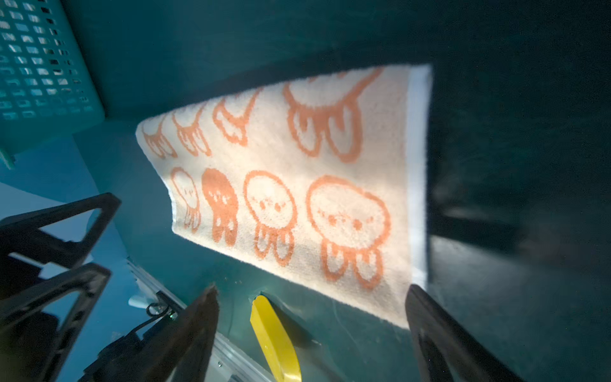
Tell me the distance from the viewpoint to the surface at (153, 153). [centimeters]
21.1 cm.
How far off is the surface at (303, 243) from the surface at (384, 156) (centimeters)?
Best guess: 7.7 cm.
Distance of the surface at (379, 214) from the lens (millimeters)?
Somewhere near 110 mm.
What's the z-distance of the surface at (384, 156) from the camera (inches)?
Roughly 3.9 in from the viewpoint.
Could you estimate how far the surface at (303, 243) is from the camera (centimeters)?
14.3 cm, roughly.
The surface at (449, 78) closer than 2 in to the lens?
No
